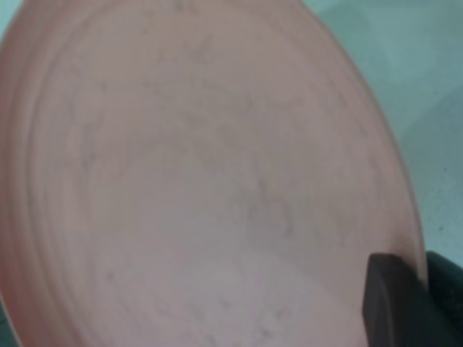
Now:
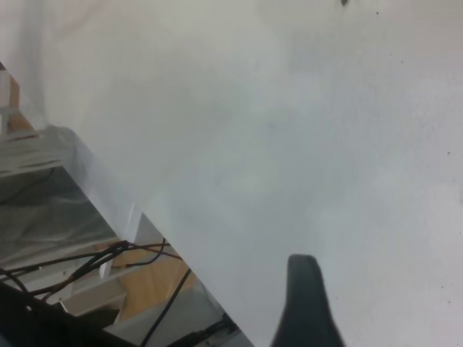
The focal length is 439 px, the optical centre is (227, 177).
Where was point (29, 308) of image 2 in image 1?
out of view
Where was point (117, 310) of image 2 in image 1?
out of view
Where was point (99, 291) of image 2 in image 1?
out of view
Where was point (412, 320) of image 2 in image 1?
out of view
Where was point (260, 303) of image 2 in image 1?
out of view
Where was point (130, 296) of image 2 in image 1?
out of view
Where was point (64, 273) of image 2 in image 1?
out of view
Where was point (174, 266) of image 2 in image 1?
out of view
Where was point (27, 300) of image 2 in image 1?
out of view
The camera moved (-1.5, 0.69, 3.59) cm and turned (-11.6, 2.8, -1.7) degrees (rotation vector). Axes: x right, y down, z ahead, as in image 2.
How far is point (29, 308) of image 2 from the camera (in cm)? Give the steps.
Same point in image 1: out of view, so can't triangulate
Depth ≈ 54.8 cm
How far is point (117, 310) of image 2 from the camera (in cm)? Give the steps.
Same point in image 1: out of view, so can't triangulate
Depth ≈ 262.1 cm
